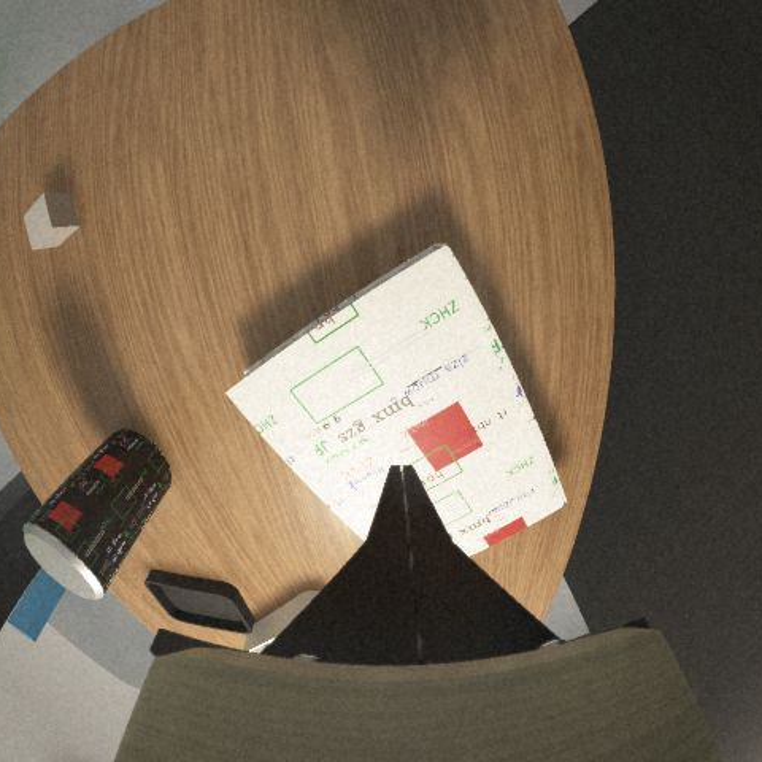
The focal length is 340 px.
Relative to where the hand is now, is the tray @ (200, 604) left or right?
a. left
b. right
a

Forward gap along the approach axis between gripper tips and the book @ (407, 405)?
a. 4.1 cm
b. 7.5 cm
b

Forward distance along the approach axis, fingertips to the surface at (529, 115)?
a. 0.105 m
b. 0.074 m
a

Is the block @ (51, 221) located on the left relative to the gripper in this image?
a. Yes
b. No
a

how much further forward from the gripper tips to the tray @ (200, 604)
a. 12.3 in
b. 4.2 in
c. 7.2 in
b

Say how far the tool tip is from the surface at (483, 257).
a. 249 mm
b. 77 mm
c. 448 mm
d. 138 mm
d

